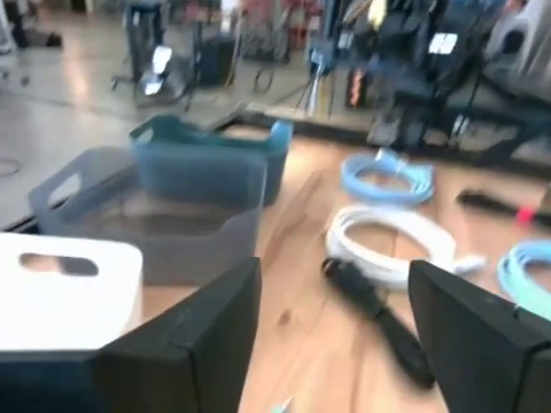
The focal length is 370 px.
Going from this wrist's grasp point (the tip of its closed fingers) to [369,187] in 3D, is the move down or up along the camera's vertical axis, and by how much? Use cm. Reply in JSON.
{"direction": "up", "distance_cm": 4.1}

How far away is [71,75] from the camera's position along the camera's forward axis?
3.821 m

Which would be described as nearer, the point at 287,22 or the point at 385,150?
the point at 385,150

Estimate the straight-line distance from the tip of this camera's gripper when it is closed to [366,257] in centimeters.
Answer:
21.2

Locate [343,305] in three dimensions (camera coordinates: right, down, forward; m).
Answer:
(0.053, 0.076, 0.281)

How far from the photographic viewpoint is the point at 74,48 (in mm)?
4315

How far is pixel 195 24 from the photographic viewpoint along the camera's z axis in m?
3.219

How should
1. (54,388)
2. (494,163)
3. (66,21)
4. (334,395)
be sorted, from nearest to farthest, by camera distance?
(54,388) → (334,395) → (494,163) → (66,21)

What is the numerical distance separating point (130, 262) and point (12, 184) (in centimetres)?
230.5

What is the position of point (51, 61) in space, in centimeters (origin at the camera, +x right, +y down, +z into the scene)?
(-234.4, -152.2, 405.3)

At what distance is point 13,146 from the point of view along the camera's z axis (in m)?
2.544

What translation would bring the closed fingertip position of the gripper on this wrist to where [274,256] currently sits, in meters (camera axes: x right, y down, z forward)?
(-0.018, 0.024, 0.221)

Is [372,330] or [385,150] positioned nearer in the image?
[372,330]

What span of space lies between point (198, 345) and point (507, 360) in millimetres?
52

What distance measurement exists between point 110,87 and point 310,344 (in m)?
3.844

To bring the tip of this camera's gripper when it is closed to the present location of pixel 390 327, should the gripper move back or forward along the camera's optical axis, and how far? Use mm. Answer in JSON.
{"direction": "forward", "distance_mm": 150}

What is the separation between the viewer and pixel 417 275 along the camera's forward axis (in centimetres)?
9.7

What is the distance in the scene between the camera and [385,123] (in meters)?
0.579

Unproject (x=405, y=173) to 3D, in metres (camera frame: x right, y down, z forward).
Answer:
(0.159, -0.040, 0.444)

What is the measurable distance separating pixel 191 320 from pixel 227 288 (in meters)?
0.017

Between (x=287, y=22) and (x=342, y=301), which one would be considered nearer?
(x=342, y=301)

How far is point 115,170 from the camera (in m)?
0.433

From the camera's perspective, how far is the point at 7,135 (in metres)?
2.682

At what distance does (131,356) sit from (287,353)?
220 mm

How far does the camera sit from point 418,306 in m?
0.095

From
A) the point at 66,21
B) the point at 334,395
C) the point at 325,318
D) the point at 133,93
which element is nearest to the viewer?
the point at 334,395

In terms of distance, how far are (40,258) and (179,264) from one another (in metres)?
0.097
